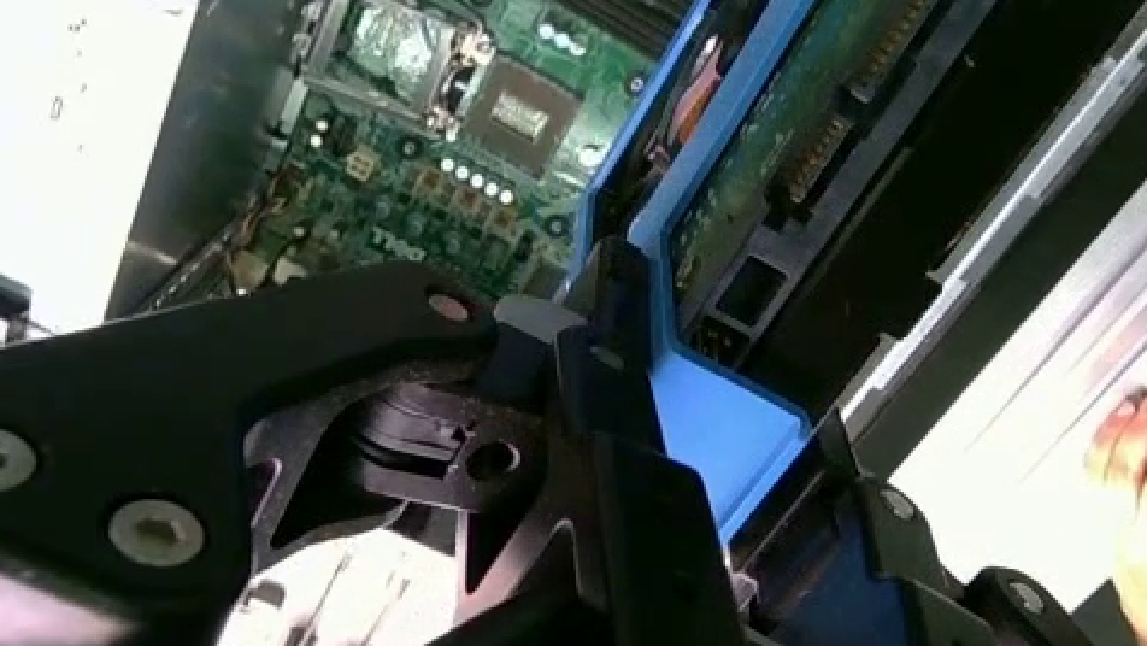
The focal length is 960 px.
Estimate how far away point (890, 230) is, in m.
0.130
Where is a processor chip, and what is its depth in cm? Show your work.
Pixel: (524, 114)
Edges: (480, 94), (562, 139)
Size in pixels = sqrt((562 - 480)^2 + (139 - 94)^2) = 94 px
Real size ≈ 4.0 cm
Distance from the camera = focal length * real size / size in pixels = 960 * 4.0 / 94 = 40.9 cm
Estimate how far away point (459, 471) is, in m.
0.110
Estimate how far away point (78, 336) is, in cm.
8.0
